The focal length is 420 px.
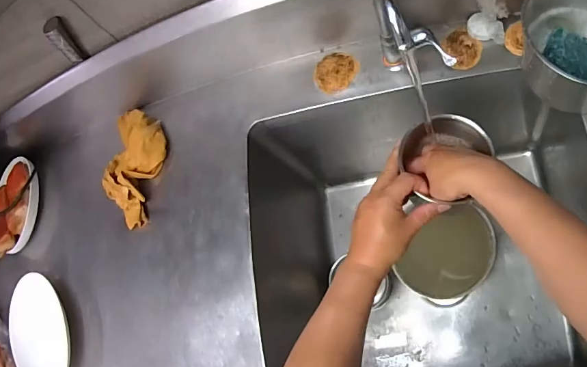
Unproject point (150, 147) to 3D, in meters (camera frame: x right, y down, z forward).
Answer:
(-0.262, -0.063, 0.726)

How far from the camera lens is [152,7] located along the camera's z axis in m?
0.58

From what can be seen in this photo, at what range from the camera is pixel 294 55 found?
0.68m

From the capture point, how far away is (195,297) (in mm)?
637

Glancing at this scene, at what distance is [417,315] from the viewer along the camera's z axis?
0.83m

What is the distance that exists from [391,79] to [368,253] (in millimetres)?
280

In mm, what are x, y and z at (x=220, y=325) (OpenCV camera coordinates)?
(-120, 209, 610)

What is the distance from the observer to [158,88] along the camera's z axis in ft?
2.64

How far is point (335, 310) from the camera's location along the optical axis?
430 mm

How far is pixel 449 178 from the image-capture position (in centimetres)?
45.4

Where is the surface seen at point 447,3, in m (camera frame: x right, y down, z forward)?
(0.229, -0.290, 0.593)

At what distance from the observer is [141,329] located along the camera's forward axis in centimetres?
67.6

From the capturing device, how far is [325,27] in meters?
0.64

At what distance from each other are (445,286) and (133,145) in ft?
4.86
